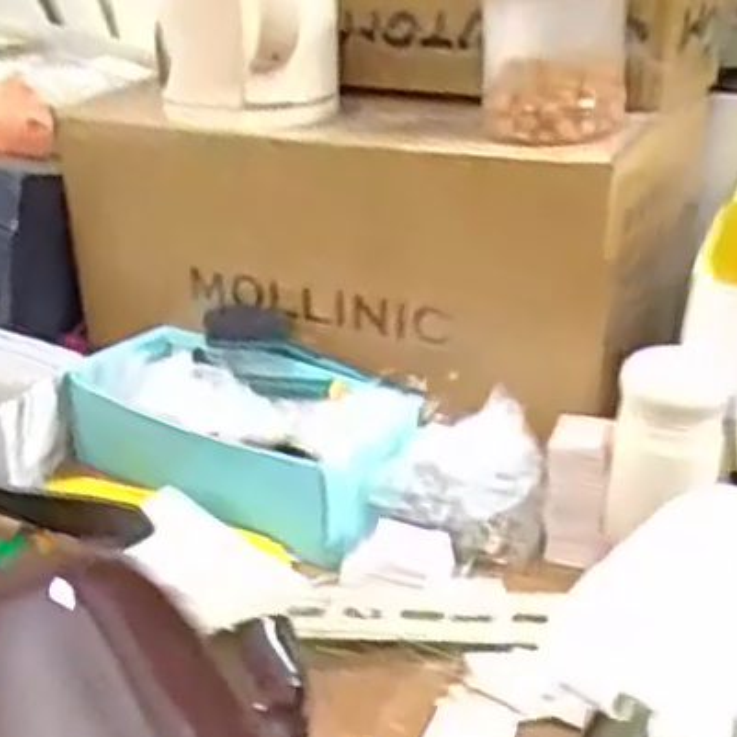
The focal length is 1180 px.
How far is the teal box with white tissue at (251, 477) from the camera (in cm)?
100.3
